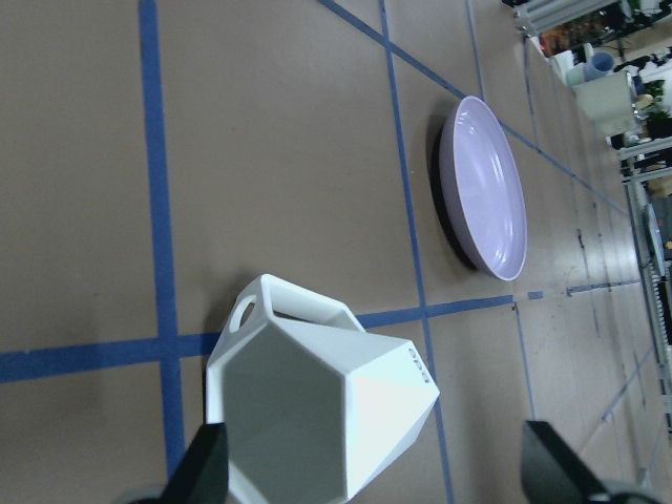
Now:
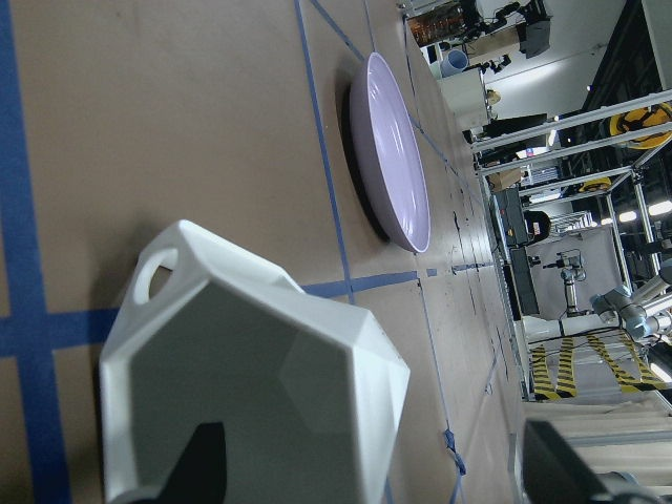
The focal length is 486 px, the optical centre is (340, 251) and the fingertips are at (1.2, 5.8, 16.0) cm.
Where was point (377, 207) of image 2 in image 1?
[461, 240]
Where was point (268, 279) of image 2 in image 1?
[326, 316]
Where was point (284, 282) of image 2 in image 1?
[343, 317]
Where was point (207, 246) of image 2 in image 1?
[278, 293]
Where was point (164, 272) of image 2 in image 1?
[252, 309]
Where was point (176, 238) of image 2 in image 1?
[257, 288]
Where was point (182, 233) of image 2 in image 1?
[261, 285]
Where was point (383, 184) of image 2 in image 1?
[465, 221]
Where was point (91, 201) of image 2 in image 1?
[208, 262]
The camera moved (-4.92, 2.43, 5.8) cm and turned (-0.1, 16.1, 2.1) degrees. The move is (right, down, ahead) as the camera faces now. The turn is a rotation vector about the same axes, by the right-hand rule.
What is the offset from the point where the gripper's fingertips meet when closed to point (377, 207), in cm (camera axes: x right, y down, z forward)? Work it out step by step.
Match in image 1: (461, 240)
Lens distortion: small
Without the rotation = (461, 240) rotated by (0.1, -16.1, -2.1) degrees = (322, 238)
Disparity in x = 322 - 377 = -55 px
Pixels from centre = 322 - 340 = -18 px
Depth = (focal length * move right - pixels from centre * move ahead) / disparity = (486 * (-4.92) - (-18) * 5.8) / (-55) = (-2391.12 - (-104.4)) / (-55) = -2286.72 / (-55) = 41.6 cm
Right of the camera = (x - centre x) * depth / focal length = (377 - 340) * 41.6 / 486 = 3.2 cm
Down from the camera = (y - centre y) * depth / focal length = (207 - 251) * 41.6 / 486 = -3.8 cm
From the fingertips = (right, down, depth) - fingertips = (3.2, -3.8, 41.6) - (1.2, 5.8, 16.0) = (2.0, -9.6, 25.6) cm
Between the fingers? no
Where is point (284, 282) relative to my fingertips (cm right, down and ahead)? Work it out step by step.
Match in image 1: (343, 317)
Lens distortion: small
Without the rotation = (343, 317) rotated by (0.1, -16.1, -2.1) degrees = (206, 321)
Disparity in x = 206 - 284 = -78 px
Pixels from centre = 206 - 340 = -134 px
Depth = (focal length * move right - pixels from centre * move ahead) / disparity = (486 * (-4.92) - (-134) * 5.8) / (-78) = (-2391.12 - (-777.2)) / (-78) = -1613.92 / (-78) = 20.7 cm
Right of the camera = (x - centre x) * depth / focal length = (284 - 340) * 20.7 / 486 = -2.4 cm
Down from the camera = (y - centre y) * depth / focal length = (282 - 251) * 20.7 / 486 = 1.3 cm
From the fingertips = (right, down, depth) - fingertips = (-2.4, 1.3, 20.7) - (1.2, 5.8, 16.0) = (-3.6, -4.5, 4.7) cm
Between the fingers? no
